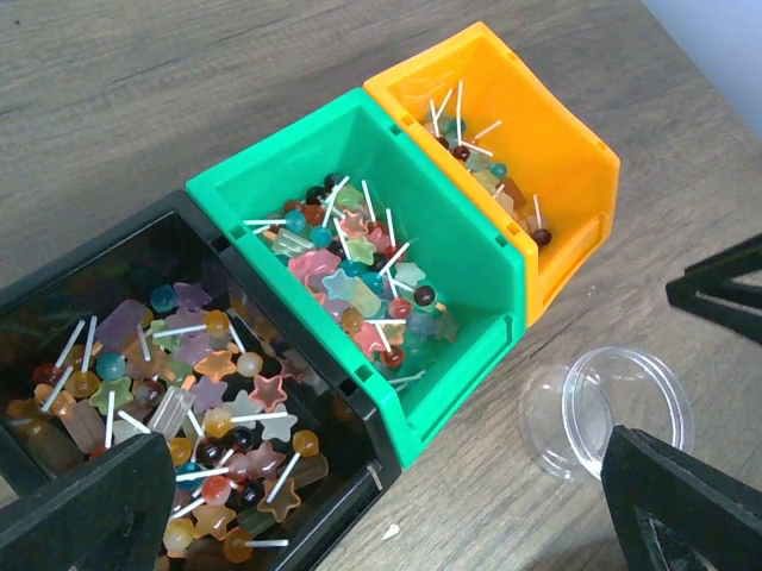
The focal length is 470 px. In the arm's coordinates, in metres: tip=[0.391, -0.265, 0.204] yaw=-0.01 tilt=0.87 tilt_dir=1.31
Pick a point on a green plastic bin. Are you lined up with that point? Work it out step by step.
Green plastic bin: pixel (350, 137)
Spot straight below the gripper: (295, 476)
Offset right in the image ~ 0.016 m
Offset up in the image ~ 0.198 m
Image right, in the arm's axes = (cos(yaw), sin(yaw)) = (cos(-0.01), sin(-0.01)) = (1.000, -0.010)
Image up, in the arm's axes = (-sin(yaw), cos(yaw)) = (0.010, 1.000)
Move = offset right * image right + offset up * image up = 0.016 * (1.000, -0.010) + 0.198 * (0.010, 1.000) = (0.018, 0.198) m
New position = tip + move = (0.391, -0.265) + (0.018, 0.198) = (0.409, -0.067) m
Length of the move = sqrt(0.018**2 + 0.198**2) = 0.199 m
Lined up (within 0.02 m)? 0.199 >= 0.02, so no
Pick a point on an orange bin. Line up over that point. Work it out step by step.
Orange bin: pixel (556, 159)
Spot straight below the gripper: (295, 476)
Offset right in the image ~ 0.170 m
Offset up in the image ~ 0.215 m
Image right, in the arm's axes = (cos(yaw), sin(yaw)) = (cos(-0.01), sin(-0.01)) = (1.000, -0.010)
Image up, in the arm's axes = (-sin(yaw), cos(yaw)) = (0.010, 1.000)
Move = offset right * image right + offset up * image up = 0.170 * (1.000, -0.010) + 0.215 * (0.010, 1.000) = (0.172, 0.213) m
New position = tip + move = (0.391, -0.265) + (0.172, 0.213) = (0.563, -0.052) m
Length of the move = sqrt(0.172**2 + 0.213**2) = 0.274 m
Lined up already (within 0.02 m)? 0.274 >= 0.02, so no
